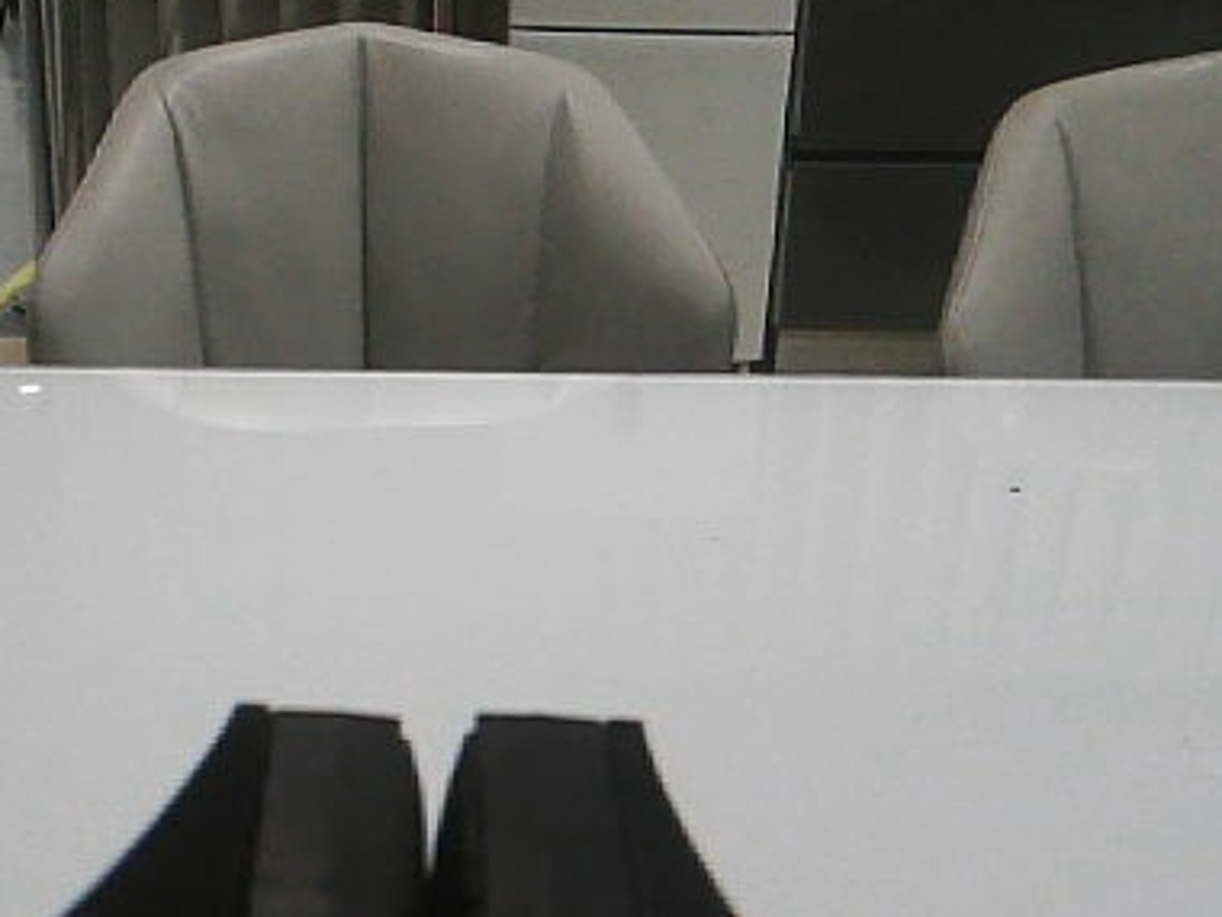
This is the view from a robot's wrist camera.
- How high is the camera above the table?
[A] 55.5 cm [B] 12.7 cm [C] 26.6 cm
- C
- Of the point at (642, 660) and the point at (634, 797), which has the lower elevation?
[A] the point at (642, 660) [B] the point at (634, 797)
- A
